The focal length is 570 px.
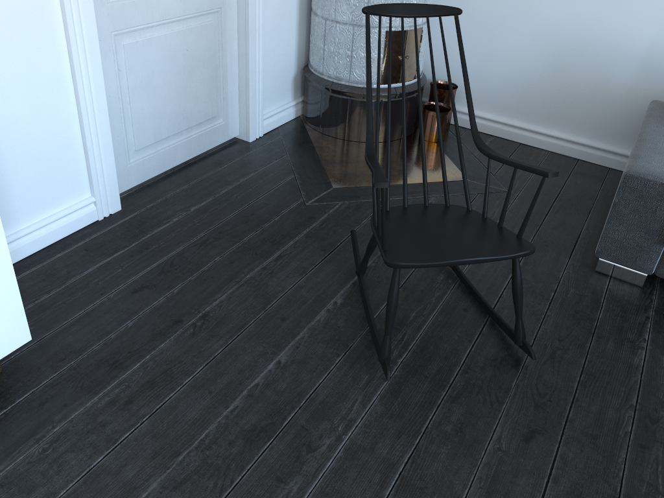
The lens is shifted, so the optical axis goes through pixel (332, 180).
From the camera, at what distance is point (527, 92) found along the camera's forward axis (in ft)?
11.2

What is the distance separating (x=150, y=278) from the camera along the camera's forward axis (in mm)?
2199

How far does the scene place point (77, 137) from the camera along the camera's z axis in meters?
2.32

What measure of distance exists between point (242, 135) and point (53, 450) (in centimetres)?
205

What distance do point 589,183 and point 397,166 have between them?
1.05m

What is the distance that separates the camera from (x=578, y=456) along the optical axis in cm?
164

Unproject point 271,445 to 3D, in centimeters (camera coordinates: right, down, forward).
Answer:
(-17, 74, 160)

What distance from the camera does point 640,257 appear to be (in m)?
2.28

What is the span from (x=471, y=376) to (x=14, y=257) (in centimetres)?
176

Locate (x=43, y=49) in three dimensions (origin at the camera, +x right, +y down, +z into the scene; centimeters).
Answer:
(-105, -48, 208)

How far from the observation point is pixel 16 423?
1.62 metres

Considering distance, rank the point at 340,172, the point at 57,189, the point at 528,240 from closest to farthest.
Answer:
the point at 57,189, the point at 528,240, the point at 340,172

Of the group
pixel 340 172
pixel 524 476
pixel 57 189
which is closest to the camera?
pixel 524 476

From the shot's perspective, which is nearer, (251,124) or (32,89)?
(32,89)

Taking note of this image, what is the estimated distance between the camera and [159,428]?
163cm

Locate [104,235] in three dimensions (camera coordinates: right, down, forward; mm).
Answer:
(-966, 230, 2426)

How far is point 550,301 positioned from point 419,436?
2.95 ft

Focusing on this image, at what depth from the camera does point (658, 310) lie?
87.5 inches

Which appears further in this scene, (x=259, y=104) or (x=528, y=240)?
(x=259, y=104)

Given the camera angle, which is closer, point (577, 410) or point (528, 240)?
point (577, 410)

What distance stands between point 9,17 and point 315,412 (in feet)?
5.40

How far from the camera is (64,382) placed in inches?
68.8

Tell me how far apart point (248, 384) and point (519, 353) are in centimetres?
93
